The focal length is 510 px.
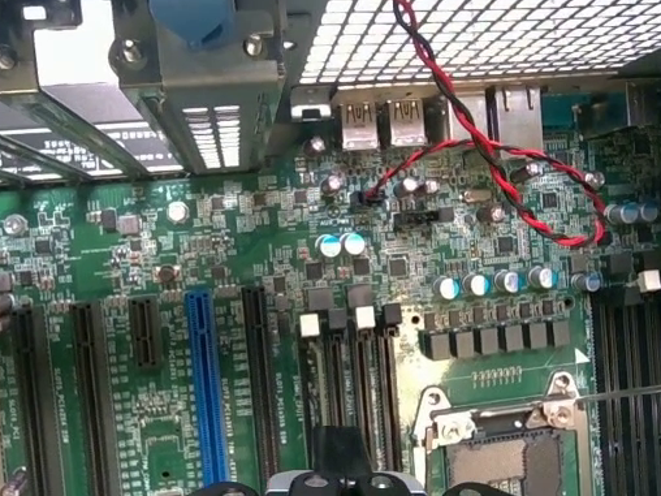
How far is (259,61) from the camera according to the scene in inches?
3.41

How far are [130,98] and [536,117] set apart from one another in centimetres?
14.3

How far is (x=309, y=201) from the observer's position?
0.199 meters

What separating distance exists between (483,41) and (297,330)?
11.9 centimetres

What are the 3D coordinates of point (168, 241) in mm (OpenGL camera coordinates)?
(-61, 2, -190)

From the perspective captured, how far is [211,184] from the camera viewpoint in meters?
0.193

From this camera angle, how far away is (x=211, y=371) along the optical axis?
18.7 cm

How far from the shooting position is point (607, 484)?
221 mm

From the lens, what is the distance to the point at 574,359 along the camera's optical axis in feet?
0.718

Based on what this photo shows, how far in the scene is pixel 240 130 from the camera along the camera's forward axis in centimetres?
12.5

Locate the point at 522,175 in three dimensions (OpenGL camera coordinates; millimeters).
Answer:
(75, 29, -206)

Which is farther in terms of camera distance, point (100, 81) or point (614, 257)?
point (614, 257)

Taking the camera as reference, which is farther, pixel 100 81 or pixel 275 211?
pixel 275 211

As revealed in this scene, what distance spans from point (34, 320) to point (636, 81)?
23.4 cm

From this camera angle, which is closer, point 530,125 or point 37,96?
point 37,96

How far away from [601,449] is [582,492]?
2.0 centimetres

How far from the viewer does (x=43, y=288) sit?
181 mm
